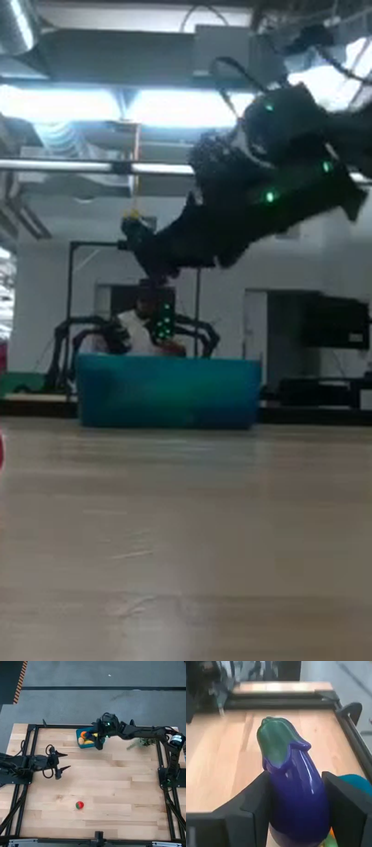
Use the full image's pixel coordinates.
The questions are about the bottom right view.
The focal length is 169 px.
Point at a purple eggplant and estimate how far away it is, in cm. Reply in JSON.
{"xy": [295, 789], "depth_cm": 8.1}
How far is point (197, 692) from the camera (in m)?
0.236
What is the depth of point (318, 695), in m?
0.496
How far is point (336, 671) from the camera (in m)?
3.135
